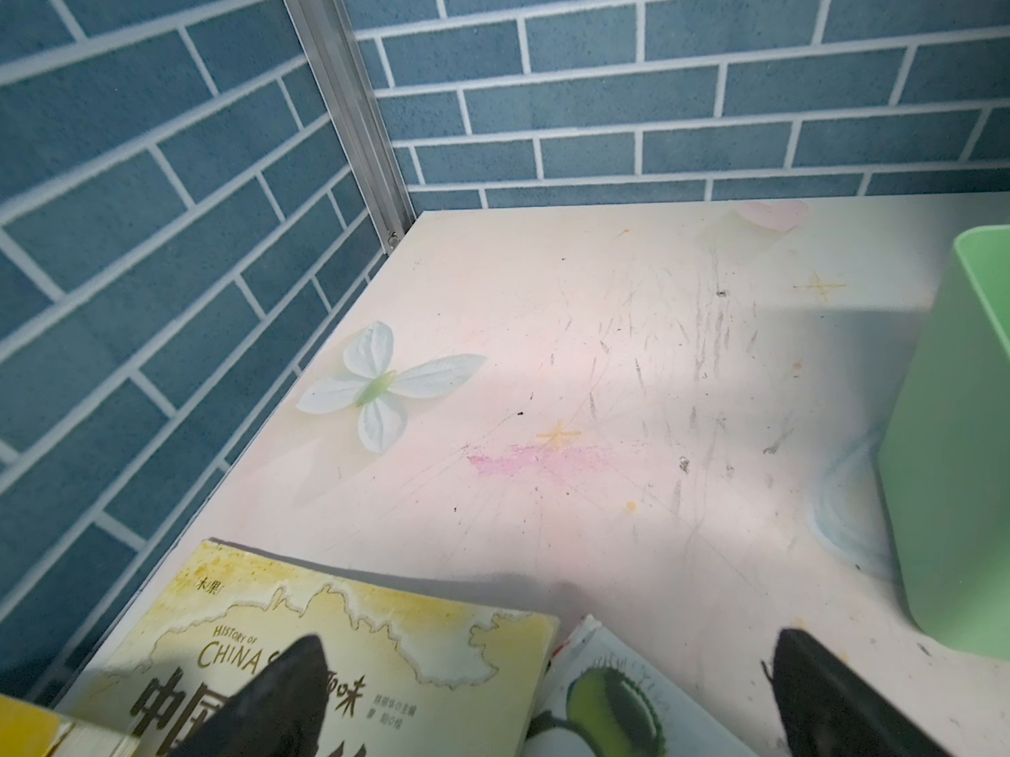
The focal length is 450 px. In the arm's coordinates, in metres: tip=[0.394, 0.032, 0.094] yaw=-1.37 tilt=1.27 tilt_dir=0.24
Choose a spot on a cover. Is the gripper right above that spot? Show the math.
Cover: at (644, 718)
Spot straight below the gripper: (571, 748)
Gap right in the picture ≈ 0.026 m
Gap up in the picture ≈ 0.005 m
Picture right, in the arm's axes = (cos(yaw), sin(yaw)) = (cos(-1.37), sin(-1.37)) = (0.199, -0.980)
Picture up, in the arm's axes = (-sin(yaw), cos(yaw)) = (0.980, 0.199)
Move = gap right × picture right + gap up × picture up = 0.026 × (0.199, -0.980) + 0.005 × (0.980, 0.199) = (0.010, -0.024) m
Target = tip + move = (0.394, 0.032) + (0.010, -0.024) = (0.404, 0.008) m
Distance to move = √(0.010² + (-0.024)²) = 0.026 m
Lined up (within 0.02 m)? 0.026 ≥ 0.02, so no
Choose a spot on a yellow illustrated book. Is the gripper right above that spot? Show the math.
Yellow illustrated book: at (436, 665)
Spot straight below the gripper: (571, 748)
Gap right in the picture ≈ -0.048 m
Gap up in the picture ≈ 0.023 m
Picture right, in the arm's axes = (cos(yaw), sin(yaw)) = (cos(-1.37), sin(-1.37)) = (0.199, -0.980)
Picture up, in the arm's axes = (-sin(yaw), cos(yaw)) = (0.980, 0.199)
Move = gap right × picture right + gap up × picture up = -0.048 × (0.199, -0.980) + 0.023 × (0.980, 0.199) = (0.013, 0.052) m
Target = tip + move = (0.394, 0.032) + (0.013, 0.052) = (0.407, 0.084) m
Distance to move = √(0.013² + 0.052²) = 0.054 m
Lined up (within 0.02 m)? 0.054 ≥ 0.02, so no
